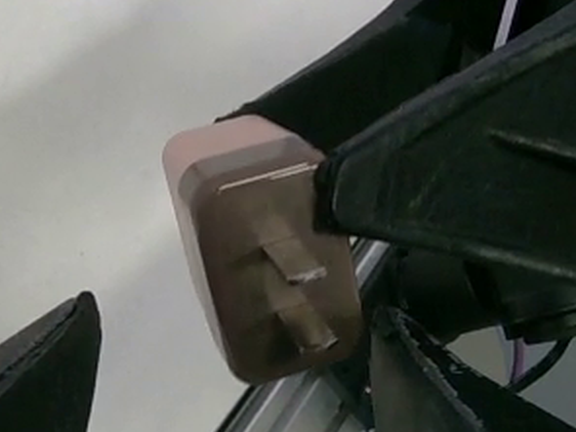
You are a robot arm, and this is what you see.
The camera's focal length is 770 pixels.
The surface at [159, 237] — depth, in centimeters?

39.8 cm

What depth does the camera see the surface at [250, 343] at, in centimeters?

13.3 cm

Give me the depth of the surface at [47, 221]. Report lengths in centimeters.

36.1 cm

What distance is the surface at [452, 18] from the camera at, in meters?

0.196 m

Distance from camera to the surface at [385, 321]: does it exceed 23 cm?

nope

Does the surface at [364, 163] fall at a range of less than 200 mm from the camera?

yep

